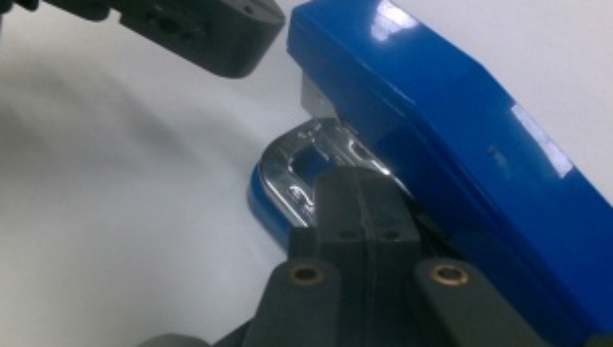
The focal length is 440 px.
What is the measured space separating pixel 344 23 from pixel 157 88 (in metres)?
0.103

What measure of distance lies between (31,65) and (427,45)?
0.172m

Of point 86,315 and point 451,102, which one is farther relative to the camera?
point 86,315

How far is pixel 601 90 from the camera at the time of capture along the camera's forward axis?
0.172 metres

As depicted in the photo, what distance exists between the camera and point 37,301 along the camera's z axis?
4.72 inches

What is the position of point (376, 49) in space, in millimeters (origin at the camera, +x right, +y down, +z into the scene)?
(15, -26, 94)

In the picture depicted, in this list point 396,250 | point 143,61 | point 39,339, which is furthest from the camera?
point 143,61

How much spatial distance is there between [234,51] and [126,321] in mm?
78

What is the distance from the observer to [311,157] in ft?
0.421

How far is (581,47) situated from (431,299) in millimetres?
185

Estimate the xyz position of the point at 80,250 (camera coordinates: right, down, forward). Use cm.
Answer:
(-6.7, 2.3, 13.0)

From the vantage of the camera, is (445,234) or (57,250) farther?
(57,250)

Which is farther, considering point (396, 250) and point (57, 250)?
point (57, 250)

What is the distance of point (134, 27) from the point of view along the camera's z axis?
0.384 feet

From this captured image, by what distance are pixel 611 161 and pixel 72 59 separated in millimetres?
214

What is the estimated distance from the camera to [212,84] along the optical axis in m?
0.178

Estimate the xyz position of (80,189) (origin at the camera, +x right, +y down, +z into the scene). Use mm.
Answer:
(-74, 5, 144)

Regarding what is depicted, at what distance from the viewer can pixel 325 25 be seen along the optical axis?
98 mm

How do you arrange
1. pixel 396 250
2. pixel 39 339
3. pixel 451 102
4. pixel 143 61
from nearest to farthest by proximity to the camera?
pixel 396 250, pixel 451 102, pixel 39 339, pixel 143 61

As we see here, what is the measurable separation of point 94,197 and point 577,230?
133mm

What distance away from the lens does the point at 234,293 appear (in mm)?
120

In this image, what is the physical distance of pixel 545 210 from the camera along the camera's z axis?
8.0 centimetres

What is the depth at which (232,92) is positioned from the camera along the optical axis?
17.4 centimetres
